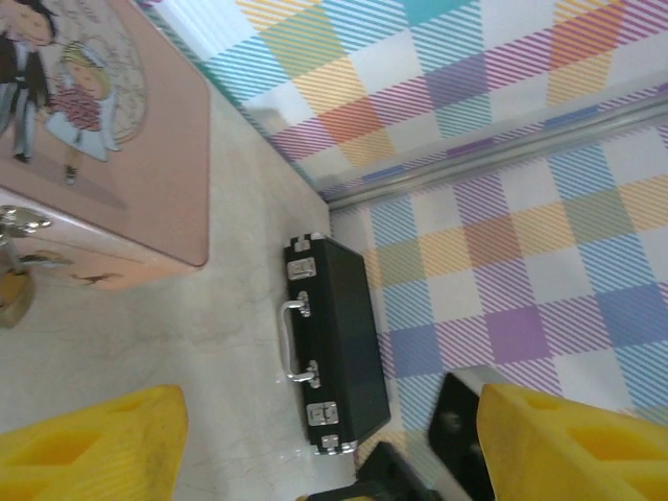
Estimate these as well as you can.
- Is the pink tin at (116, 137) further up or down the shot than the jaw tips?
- Up
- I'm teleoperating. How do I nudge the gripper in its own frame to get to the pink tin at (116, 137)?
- 12.7 centimetres to the left, 2.7 centimetres up and 18.1 centimetres forward
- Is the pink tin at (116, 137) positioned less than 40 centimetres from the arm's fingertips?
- Yes
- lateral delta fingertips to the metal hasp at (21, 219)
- 14.6 centimetres to the left
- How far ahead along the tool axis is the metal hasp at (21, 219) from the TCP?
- 11.2 centimetres
